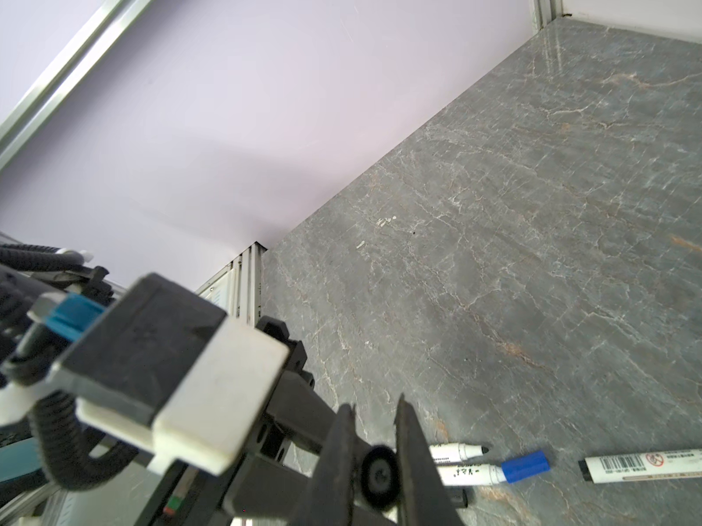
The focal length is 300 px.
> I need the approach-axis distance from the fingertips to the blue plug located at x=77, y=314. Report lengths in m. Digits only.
0.005
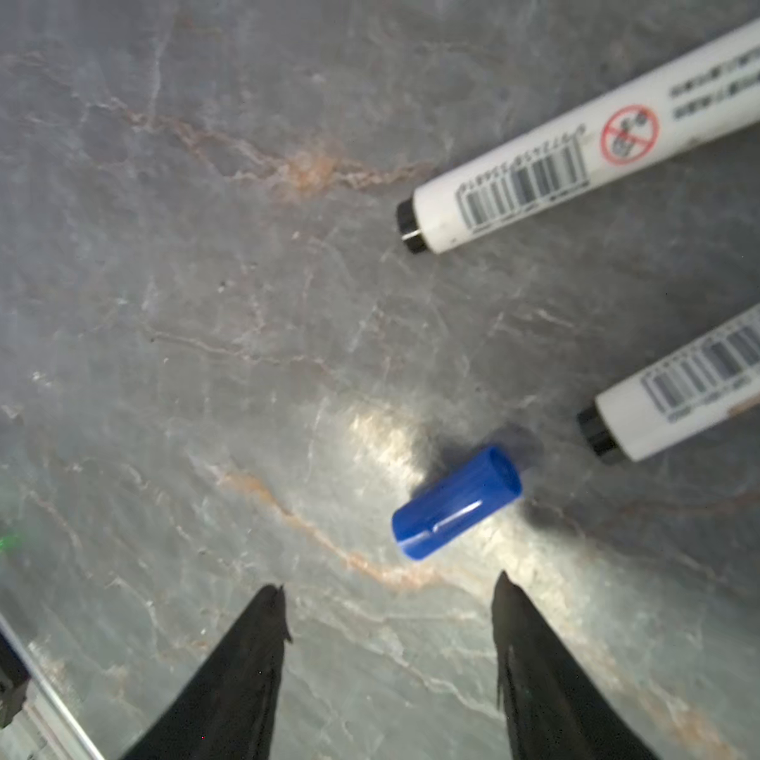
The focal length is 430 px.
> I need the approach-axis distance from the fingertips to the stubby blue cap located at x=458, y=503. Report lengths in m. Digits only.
0.018
